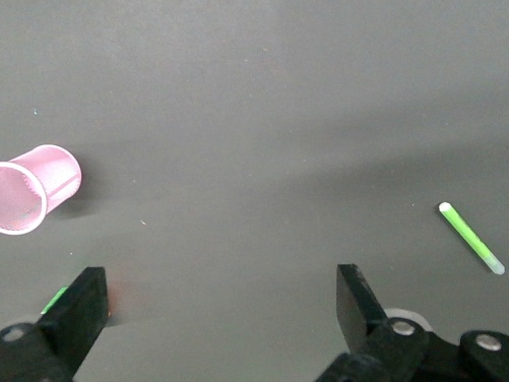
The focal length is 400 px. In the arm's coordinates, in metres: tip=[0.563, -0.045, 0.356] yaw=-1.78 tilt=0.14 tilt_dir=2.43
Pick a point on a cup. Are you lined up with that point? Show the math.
Cup: at (13, 193)
Where the gripper would land: (258, 133)
Error right in the image ~ -0.315 m
Error up in the image ~ -0.069 m
Image right, in the arm's axes = (cos(yaw), sin(yaw)) = (cos(-1.78), sin(-1.78)) = (-0.208, -0.978)
Image up, in the arm's axes = (-sin(yaw), cos(yaw)) = (0.978, -0.208)
Move = error right * image right + error up * image up = -0.315 * (-0.208, -0.978) + (-0.069) * (0.978, -0.208) = (-0.002, 0.322) m
Target = tip + move = (0.563, -0.045) + (-0.002, 0.322) = (0.561, 0.277) m
Distance to move = sqrt((-0.002)**2 + 0.322**2) = 0.322 m
Lined up (within 0.02 m)? 0.322 >= 0.02, so no
